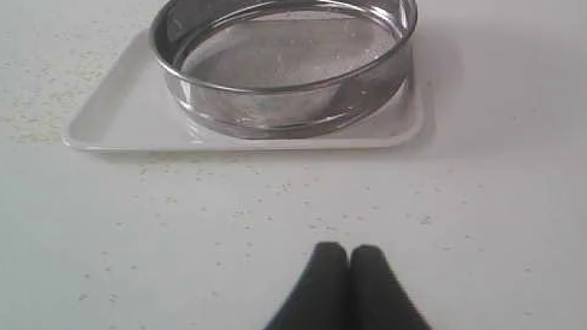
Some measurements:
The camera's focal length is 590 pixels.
I need the sieve at (286, 47) at the tray at (111, 118). Do I move it left or right in the picture?
left

In the wrist camera image, which vertical direction is the tray at (111, 118) from the sieve at (286, 47)? Reply with down or up.
down

